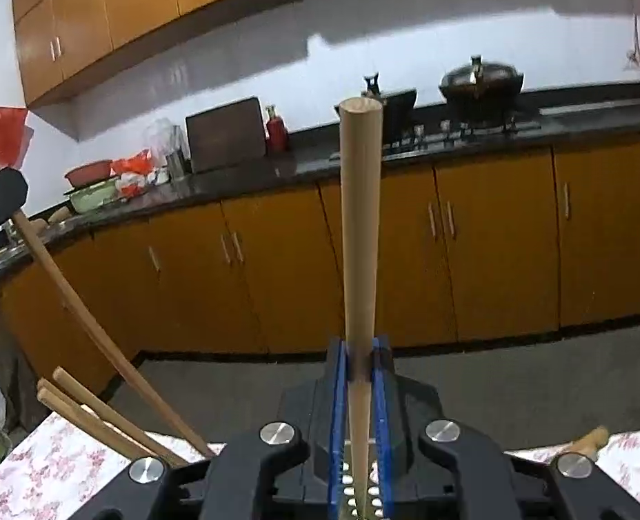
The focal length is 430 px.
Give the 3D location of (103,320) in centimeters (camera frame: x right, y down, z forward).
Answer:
(-101.2, 28.5, 179.3)

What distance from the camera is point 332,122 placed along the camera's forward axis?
181.7 centimetres

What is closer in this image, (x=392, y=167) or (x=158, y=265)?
(x=392, y=167)

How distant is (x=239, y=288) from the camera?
162.0 centimetres

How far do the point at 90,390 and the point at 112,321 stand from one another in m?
0.351

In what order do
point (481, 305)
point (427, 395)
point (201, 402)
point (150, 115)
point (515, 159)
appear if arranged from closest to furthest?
point (427, 395) < point (515, 159) < point (481, 305) < point (201, 402) < point (150, 115)

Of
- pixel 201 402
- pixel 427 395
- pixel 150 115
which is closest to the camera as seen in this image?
pixel 427 395

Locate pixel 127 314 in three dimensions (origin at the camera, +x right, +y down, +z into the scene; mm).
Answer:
(-928, 264, 1896)

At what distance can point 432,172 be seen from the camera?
1.244 meters

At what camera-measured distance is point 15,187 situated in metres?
0.142

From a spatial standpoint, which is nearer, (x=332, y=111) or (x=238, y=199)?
(x=238, y=199)

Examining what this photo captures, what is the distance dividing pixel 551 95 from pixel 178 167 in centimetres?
177.7

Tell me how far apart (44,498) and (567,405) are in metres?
1.285

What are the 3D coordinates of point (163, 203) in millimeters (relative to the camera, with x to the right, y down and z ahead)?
(-618, -214, 1583)

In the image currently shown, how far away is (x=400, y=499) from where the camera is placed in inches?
2.62

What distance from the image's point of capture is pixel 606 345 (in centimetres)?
123.1

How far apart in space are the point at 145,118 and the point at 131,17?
657mm

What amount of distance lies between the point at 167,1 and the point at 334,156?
3.225 ft

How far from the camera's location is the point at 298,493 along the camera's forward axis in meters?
0.069

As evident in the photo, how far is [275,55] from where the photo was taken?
69.86 inches

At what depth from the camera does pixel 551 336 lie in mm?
1389

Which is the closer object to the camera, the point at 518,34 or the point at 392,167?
the point at 392,167

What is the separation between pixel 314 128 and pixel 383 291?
83.2cm
